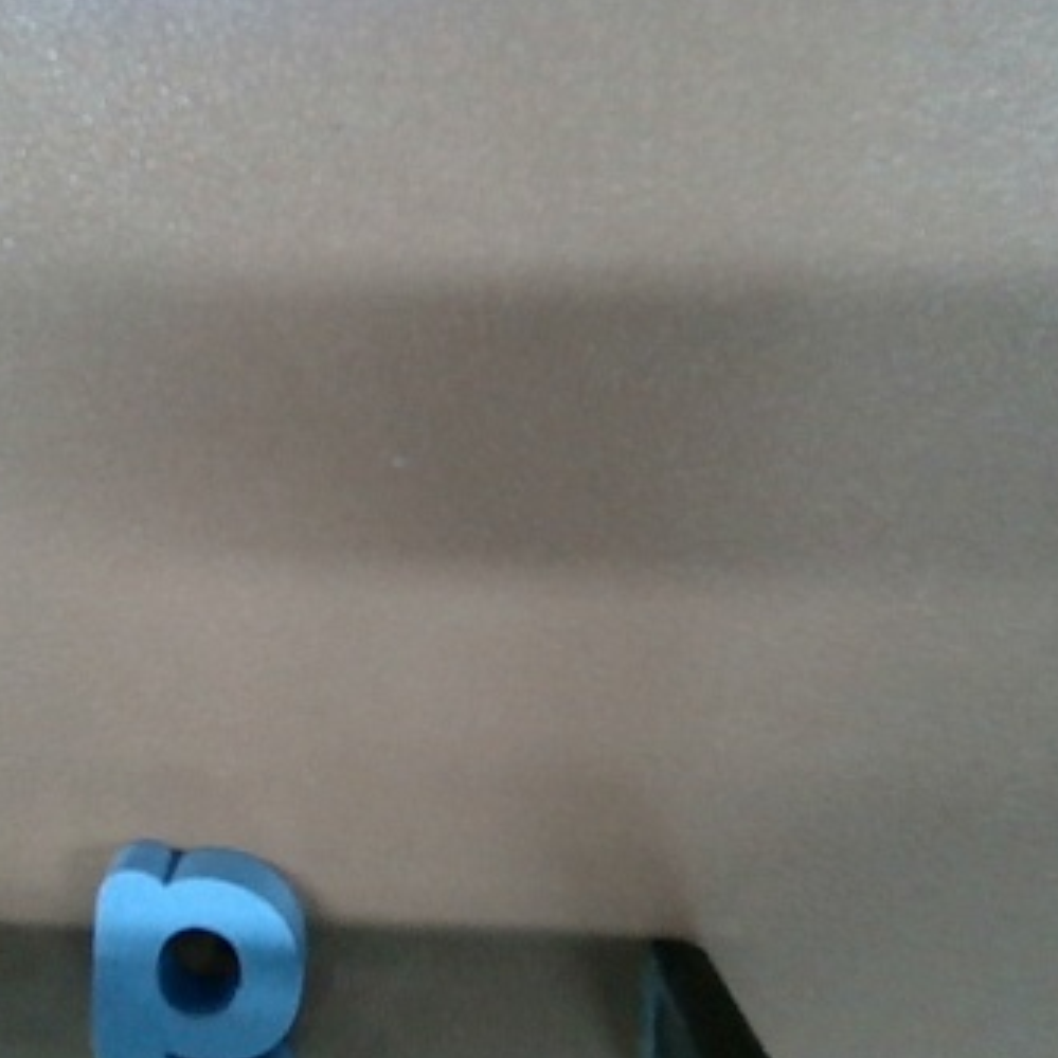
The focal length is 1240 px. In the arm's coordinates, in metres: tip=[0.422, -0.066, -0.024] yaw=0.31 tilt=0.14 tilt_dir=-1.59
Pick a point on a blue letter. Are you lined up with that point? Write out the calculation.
Blue letter: pixel (189, 1040)
Where the gripper would land: (279, 997)
Error right in the image ≈ -0.009 m
Error up in the image ≈ 0.009 m (measured parallel to the ground, though from here the point appears below the landing spot)
Image right, in the arm's axes = (cos(yaw), sin(yaw)) = (cos(0.31), sin(0.31)) = (0.952, 0.305)
Image up, in the arm's axes = (-sin(yaw), cos(yaw)) = (-0.305, 0.952)
Move = error right * image right + error up * image up = -0.009 * (0.952, 0.305) + 0.009 * (-0.305, 0.952) = (-0.011, 0.006) m
Goal = tip + move = (0.422, -0.066) + (-0.011, 0.006) = (0.411, -0.060) m
Length of the move = sqrt((-0.011)^2 + 0.006^2) = 0.013 m
Lined up (within 0.02 m)? 0.013 < 0.02, so yes
